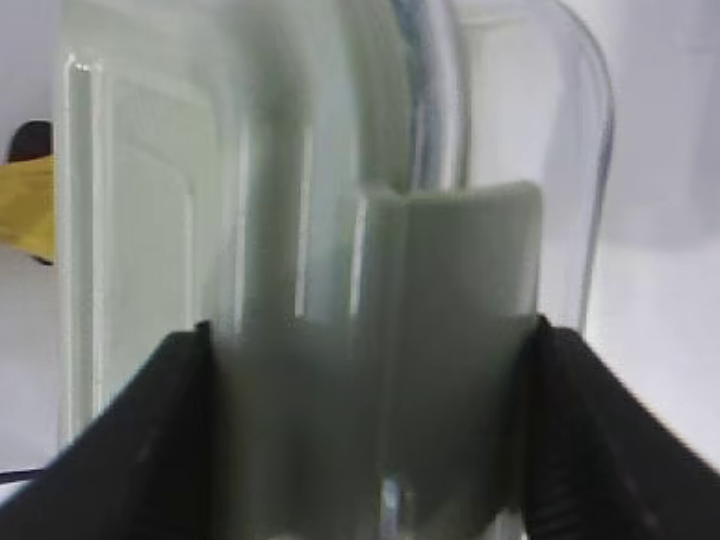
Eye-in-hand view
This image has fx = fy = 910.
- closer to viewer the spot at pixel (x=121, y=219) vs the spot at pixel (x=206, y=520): the spot at pixel (x=206, y=520)
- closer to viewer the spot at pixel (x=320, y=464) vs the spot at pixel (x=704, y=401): the spot at pixel (x=320, y=464)
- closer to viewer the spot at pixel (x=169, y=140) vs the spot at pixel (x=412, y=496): the spot at pixel (x=412, y=496)
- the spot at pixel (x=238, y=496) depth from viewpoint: 0.115 meters
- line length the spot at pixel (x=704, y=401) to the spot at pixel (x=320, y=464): 0.148 meters
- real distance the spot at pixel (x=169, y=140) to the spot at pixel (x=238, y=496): 0.050 meters
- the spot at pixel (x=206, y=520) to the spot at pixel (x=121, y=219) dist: 0.057 meters
